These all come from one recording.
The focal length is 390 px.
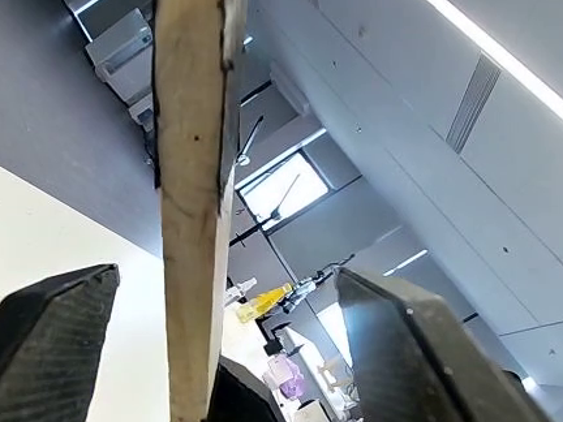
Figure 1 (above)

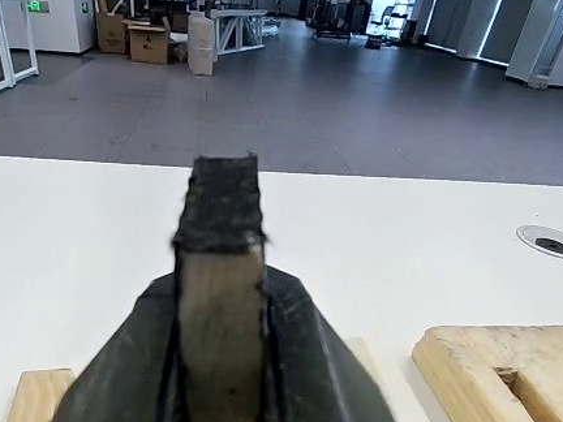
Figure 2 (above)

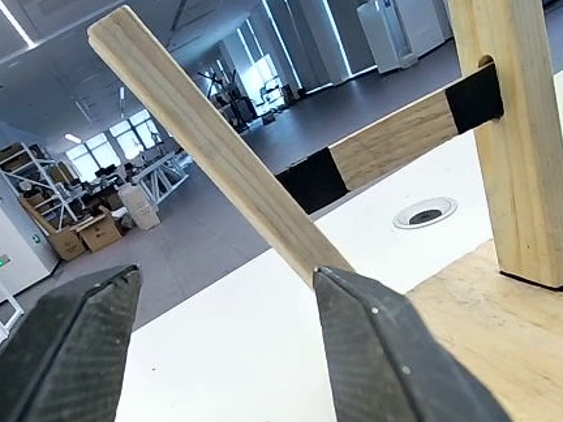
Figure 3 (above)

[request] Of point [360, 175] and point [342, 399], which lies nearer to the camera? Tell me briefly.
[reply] Going with point [342, 399].
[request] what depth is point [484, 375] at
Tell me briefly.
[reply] It's 186 mm away.
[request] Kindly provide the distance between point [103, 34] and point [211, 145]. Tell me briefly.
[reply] Somewhere around 57 mm.
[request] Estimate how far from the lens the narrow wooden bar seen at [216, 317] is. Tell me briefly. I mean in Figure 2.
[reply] 59 mm or so.
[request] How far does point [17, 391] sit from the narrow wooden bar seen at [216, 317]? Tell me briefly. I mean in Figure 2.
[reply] Roughly 165 mm in a straight line.
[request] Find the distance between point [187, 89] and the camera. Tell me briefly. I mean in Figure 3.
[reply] Maybe 162 mm.
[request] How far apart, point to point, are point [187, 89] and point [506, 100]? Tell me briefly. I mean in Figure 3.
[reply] About 151 mm apart.
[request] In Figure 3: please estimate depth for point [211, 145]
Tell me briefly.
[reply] Maybe 165 mm.
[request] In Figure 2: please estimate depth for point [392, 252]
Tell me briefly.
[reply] It's 340 mm away.
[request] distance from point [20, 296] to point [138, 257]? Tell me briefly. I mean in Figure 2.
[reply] It comes to 82 mm.
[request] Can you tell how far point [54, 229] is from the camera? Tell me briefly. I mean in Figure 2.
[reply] Close to 301 mm.
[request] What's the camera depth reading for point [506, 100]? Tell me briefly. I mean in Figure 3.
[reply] Roughly 210 mm.
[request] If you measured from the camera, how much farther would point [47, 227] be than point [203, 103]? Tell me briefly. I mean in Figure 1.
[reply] I'd say 407 mm.
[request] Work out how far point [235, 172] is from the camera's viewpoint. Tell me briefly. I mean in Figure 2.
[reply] I'd say 75 mm.
